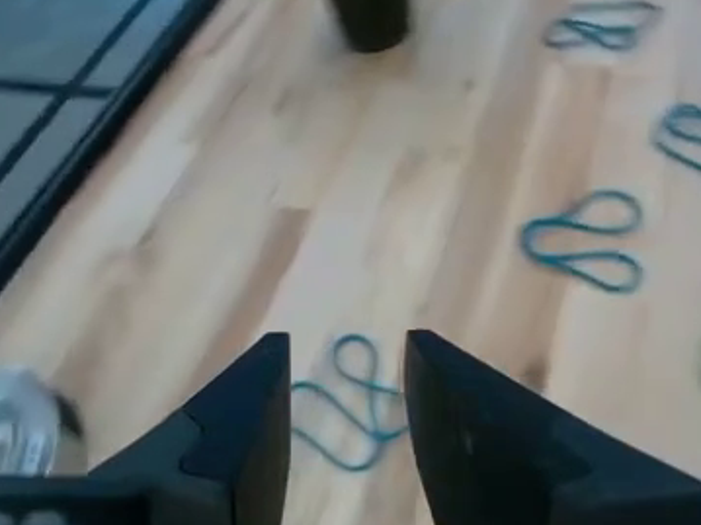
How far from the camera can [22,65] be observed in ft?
7.783

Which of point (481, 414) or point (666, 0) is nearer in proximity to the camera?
point (481, 414)

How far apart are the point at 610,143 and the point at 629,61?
8.8 centimetres

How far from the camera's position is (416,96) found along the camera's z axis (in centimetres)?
51.3

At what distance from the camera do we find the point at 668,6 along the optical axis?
51.6 centimetres

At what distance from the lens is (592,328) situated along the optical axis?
14.40 inches

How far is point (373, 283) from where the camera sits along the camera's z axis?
16.25 inches

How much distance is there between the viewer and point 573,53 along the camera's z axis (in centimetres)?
50.6

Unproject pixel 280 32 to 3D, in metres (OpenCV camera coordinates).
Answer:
(-0.070, -0.226, 0.612)

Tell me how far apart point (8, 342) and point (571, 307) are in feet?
1.257

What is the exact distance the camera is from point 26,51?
7.986ft

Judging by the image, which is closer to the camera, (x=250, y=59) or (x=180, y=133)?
(x=180, y=133)

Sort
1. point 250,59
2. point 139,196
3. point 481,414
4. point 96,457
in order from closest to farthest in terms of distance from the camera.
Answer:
point 481,414 < point 96,457 < point 139,196 < point 250,59

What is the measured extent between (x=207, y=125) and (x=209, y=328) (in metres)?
0.212

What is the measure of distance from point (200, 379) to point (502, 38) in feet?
1.218

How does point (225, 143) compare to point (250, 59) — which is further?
point (250, 59)

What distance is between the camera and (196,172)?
513 mm

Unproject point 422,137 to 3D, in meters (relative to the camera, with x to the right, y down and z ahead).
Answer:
(0.053, -0.095, 0.483)

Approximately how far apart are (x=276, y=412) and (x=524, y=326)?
31.5 cm

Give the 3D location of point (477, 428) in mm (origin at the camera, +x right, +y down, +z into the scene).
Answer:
(15, 20, 77)

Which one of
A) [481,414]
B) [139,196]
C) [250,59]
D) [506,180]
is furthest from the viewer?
[250,59]

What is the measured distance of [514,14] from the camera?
55.2 centimetres

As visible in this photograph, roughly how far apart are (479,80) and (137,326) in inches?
12.70
